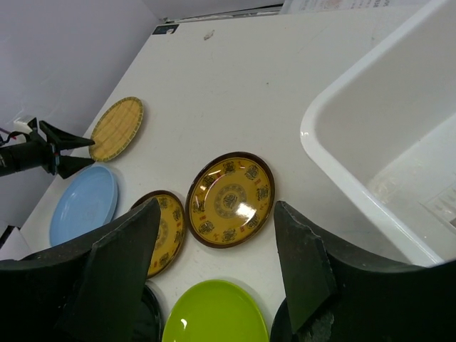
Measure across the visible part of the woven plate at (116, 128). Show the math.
Real size ~ 17.8 cm
Edge pixels: (94, 159), (138, 98)
Size in the image = sqrt((138 - 94)**2 + (159 - 98)**2) = 75 px
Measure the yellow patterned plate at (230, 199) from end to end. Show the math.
Real size ~ 14.9 cm
Edge pixels: (207, 245), (252, 155)
Size in the image = sqrt((252 - 207)**2 + (245 - 155)**2) = 101 px
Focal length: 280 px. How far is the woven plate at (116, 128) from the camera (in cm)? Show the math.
Distance from the camera = focal length * real size / size in the image = 280 * 17.8 / 75 = 66.5 cm
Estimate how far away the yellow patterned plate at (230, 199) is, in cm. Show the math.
Distance from the camera = focal length * real size / size in the image = 280 * 14.9 / 101 = 41.3 cm
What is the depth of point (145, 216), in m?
0.123
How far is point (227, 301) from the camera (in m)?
0.353
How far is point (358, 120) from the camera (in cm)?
24.1
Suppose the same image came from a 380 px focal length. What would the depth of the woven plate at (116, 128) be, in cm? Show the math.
Distance from the camera = focal length * real size / size in the image = 380 * 17.8 / 75 = 90.2 cm
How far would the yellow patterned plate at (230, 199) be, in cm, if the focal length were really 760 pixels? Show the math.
Distance from the camera = focal length * real size / size in the image = 760 * 14.9 / 101 = 112.1 cm
